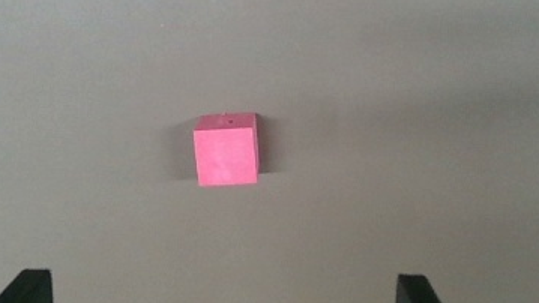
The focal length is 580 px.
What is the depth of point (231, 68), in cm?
62.6
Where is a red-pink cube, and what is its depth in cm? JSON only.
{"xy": [224, 137], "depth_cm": 58.0}
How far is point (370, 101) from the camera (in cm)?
63.0
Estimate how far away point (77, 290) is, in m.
0.684
